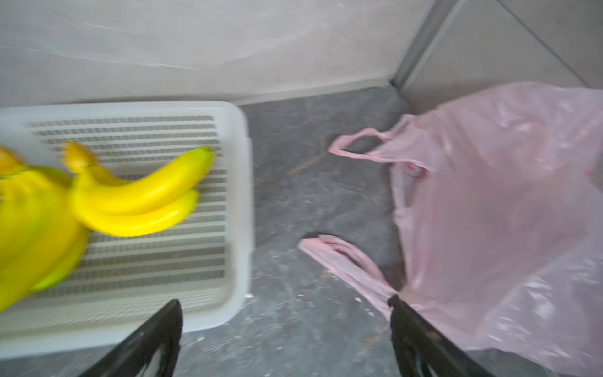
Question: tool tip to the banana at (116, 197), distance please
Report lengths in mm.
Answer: It's 261 millimetres.

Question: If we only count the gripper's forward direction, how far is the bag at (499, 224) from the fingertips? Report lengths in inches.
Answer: Roughly 5.7 inches.

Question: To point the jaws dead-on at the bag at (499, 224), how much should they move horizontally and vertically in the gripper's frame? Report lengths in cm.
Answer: You'd move 24.6 centimetres right and 5.9 centimetres down.

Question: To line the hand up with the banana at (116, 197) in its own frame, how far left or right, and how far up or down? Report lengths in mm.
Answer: You'd move 208 millimetres left and 32 millimetres down.

